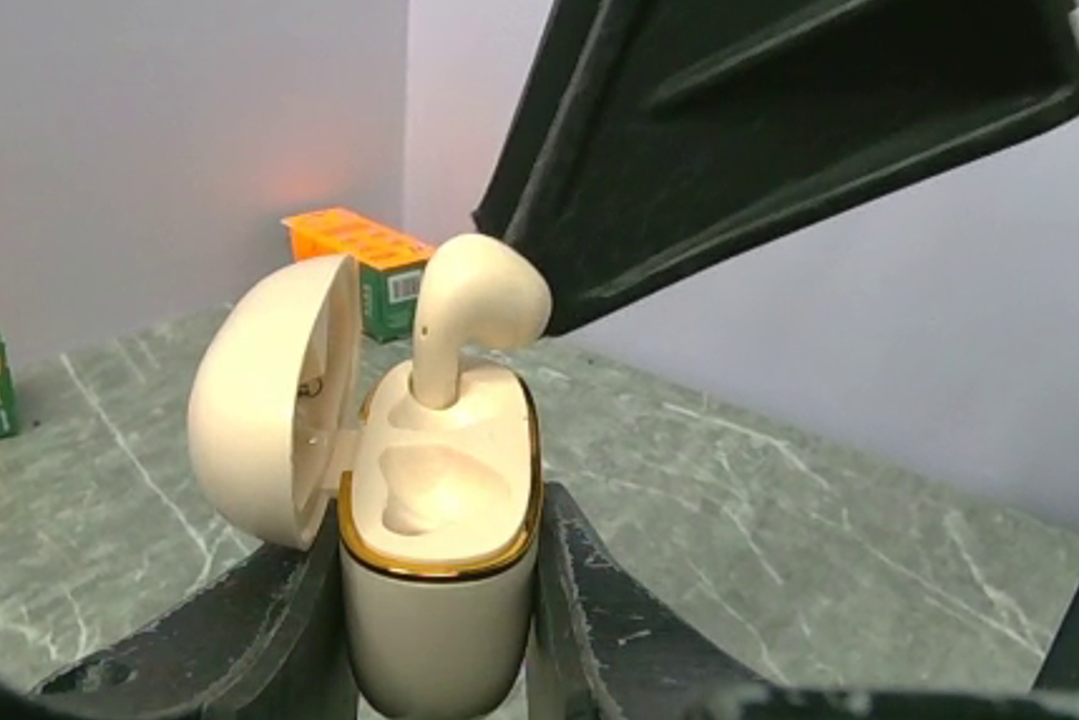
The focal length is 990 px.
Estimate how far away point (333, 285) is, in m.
0.123
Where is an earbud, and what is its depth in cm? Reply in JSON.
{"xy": [484, 295], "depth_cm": 13.2}
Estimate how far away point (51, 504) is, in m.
0.609
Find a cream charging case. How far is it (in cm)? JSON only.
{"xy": [433, 489], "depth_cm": 11.8}
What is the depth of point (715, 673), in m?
0.080
